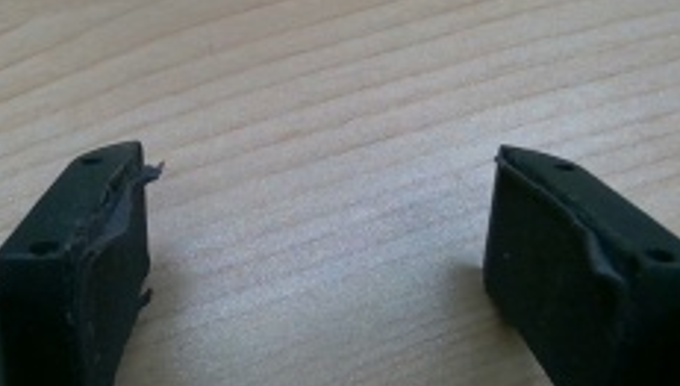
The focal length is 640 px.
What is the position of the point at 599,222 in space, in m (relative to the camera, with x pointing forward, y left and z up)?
(0.076, -0.028, -0.003)

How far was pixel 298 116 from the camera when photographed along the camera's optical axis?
0.126 m

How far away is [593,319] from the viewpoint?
74mm

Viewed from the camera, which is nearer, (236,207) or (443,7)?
(236,207)

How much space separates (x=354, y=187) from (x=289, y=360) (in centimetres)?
3.4

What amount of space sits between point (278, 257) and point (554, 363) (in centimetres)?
4.6

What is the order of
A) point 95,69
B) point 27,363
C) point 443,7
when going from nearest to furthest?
point 27,363, point 95,69, point 443,7

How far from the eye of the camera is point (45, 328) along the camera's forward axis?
63 mm

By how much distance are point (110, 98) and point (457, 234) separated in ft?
0.234

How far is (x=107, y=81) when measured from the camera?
125mm

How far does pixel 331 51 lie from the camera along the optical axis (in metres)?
0.136

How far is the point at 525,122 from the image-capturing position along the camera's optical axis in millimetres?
131

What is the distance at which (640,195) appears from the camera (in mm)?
124

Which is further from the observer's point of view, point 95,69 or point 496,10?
point 496,10

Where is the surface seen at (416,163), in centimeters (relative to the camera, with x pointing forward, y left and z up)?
(12.3, -1.4, 0.6)

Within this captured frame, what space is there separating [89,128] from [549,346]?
8.8cm

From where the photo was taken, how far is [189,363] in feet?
0.321

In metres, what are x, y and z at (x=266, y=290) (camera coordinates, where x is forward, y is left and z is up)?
(0.106, 0.012, -0.016)

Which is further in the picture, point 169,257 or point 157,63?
point 157,63

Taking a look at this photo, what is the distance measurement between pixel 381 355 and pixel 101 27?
8.9cm

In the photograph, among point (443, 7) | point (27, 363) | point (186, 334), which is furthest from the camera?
point (443, 7)

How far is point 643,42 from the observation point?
0.146m
